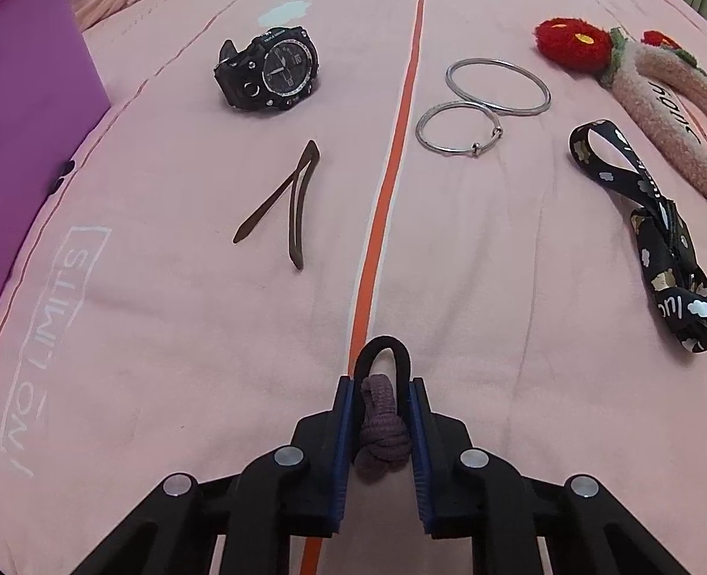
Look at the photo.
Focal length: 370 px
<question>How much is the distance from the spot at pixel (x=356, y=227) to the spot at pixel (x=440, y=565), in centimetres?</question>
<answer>14.1 cm</answer>
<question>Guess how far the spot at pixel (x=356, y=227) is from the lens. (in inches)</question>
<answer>6.3 in</answer>
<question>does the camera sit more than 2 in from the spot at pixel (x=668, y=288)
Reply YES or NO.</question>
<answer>YES</answer>
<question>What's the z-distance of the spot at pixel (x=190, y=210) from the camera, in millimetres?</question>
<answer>179 mm</answer>
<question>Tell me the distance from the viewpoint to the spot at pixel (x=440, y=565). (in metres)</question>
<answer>0.095 m</answer>
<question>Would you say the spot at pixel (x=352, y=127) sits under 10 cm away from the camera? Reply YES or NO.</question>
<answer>NO</answer>
